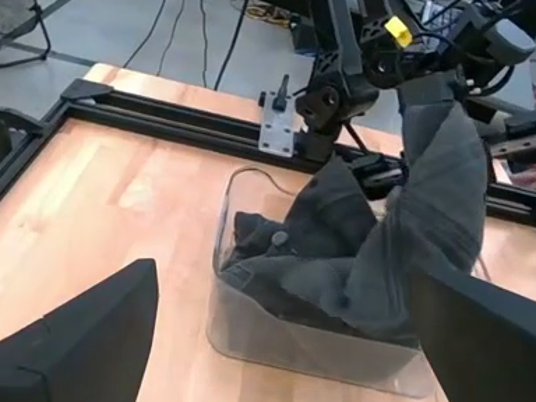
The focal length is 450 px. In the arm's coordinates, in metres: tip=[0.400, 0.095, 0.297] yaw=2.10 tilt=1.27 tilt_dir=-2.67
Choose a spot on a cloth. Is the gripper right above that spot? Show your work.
Cloth: pixel (321, 265)
Spot straight below the gripper: below the picture
Offset right in the picture ~ 0.094 m
Offset up in the picture ~ 0.179 m
Picture right, in the arm's axes = (cos(yaw), sin(yaw)) = (cos(2.10), sin(2.10)) = (-0.505, 0.863)
Picture up, in the arm's axes = (-sin(yaw), cos(yaw)) = (-0.863, -0.505)
Move = offset right * picture right + offset up * picture up = 0.094 * (-0.505, 0.863) + 0.179 * (-0.863, -0.505) = (-0.202, -0.009) m
New position = tip + move = (0.400, 0.095) + (-0.202, -0.009) = (0.198, 0.086) m
Length of the move = sqrt((-0.202)**2 + (-0.009)**2) = 0.202 m
Lined up (within 0.02 m)? 0.202 >= 0.02, so no
